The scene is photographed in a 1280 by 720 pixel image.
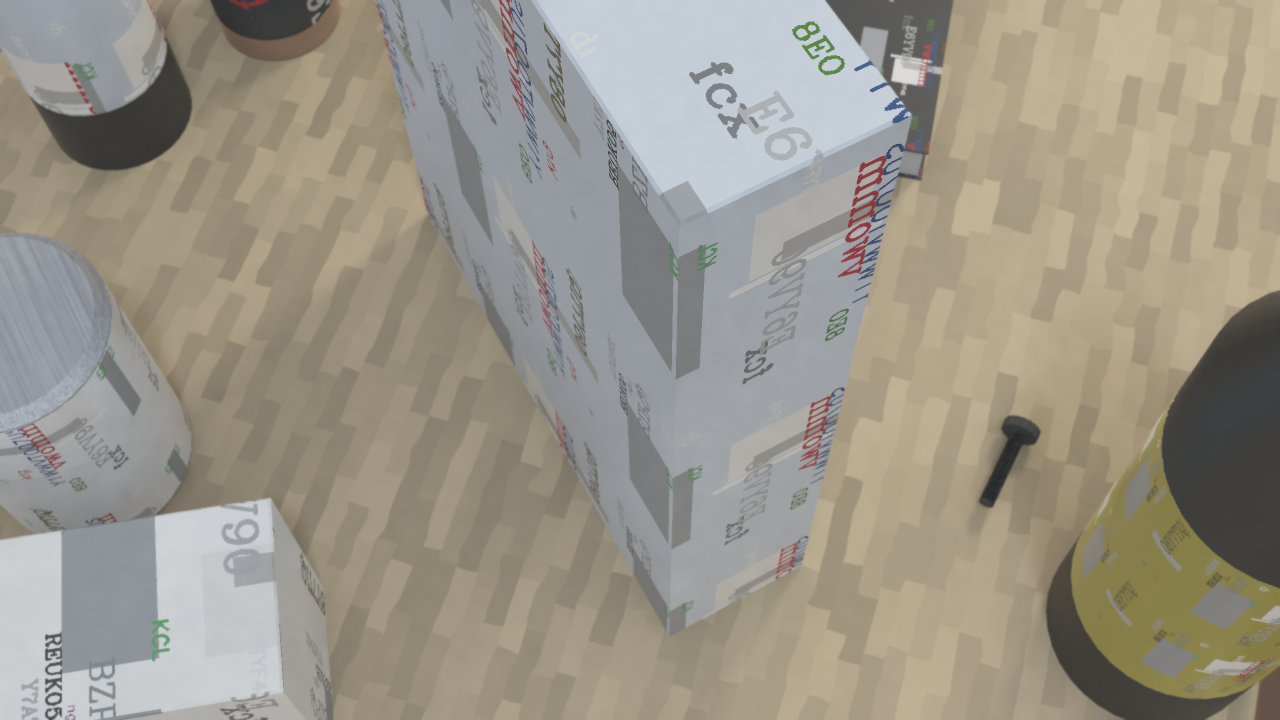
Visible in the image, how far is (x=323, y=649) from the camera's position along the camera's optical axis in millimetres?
571

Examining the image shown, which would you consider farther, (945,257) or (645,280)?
(945,257)

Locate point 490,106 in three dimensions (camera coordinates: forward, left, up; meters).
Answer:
(0.444, 0.041, 0.070)

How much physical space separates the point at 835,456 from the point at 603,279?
0.743ft

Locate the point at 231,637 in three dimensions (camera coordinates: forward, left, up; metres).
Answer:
(0.491, 0.125, -0.085)

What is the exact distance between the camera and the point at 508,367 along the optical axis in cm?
63.3

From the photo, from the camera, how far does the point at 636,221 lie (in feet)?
1.16

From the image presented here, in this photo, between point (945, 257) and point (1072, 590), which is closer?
point (1072, 590)

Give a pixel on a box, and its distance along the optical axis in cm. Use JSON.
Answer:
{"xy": [664, 249], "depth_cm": 34.4}

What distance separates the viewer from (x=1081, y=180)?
26.33 inches

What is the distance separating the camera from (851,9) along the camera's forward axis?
68.4 cm

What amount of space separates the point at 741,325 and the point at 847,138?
2.55 inches

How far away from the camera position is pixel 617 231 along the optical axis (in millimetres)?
375

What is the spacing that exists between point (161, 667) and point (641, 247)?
22.6 cm

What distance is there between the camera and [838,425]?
62.0 centimetres

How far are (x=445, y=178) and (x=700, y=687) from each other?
0.670 feet

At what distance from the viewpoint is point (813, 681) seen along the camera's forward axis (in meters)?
0.58

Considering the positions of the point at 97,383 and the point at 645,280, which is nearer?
the point at 645,280
